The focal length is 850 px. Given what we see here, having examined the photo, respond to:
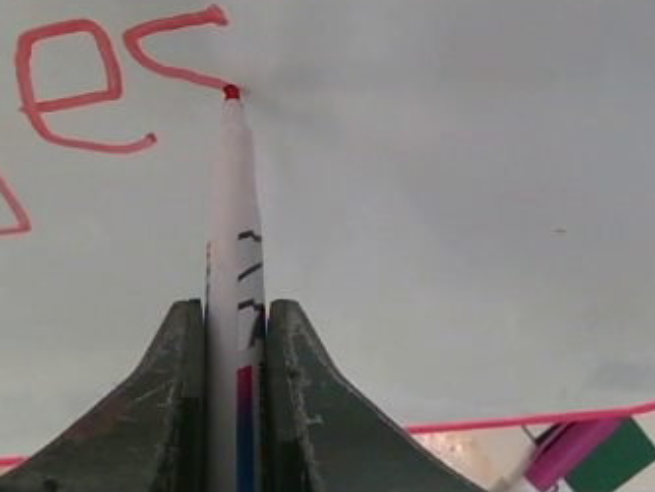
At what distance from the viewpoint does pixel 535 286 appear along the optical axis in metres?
0.253

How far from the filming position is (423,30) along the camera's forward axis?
17.0 cm

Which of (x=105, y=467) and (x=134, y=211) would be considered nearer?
(x=105, y=467)

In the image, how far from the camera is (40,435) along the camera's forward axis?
0.309 meters

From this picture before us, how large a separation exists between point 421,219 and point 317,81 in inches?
2.25

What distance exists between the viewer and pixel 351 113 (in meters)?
0.187

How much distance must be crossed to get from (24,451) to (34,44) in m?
0.206

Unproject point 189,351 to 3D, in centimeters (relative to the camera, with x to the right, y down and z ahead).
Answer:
(-1.8, 1.4, 11.1)

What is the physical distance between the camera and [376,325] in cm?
26.5

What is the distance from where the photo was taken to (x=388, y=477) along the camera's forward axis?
0.250ft

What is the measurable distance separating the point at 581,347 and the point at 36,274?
0.174 metres

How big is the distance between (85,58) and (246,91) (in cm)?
3.4

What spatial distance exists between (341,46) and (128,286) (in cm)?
10.1

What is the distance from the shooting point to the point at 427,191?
212 millimetres

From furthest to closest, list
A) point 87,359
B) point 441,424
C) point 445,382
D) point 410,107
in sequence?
point 441,424 > point 445,382 > point 87,359 > point 410,107

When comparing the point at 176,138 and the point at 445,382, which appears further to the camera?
the point at 445,382

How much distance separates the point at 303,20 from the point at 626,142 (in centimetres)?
8.6

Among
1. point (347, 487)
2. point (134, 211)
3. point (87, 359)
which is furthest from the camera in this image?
point (87, 359)

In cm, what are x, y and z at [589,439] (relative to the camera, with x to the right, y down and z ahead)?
(10.1, 7.5, 34.4)

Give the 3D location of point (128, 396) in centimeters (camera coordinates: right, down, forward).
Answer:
(-2.3, 1.7, 9.6)

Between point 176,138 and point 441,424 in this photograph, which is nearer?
point 176,138

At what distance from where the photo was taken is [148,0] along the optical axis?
157mm

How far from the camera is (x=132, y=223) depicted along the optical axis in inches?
8.38
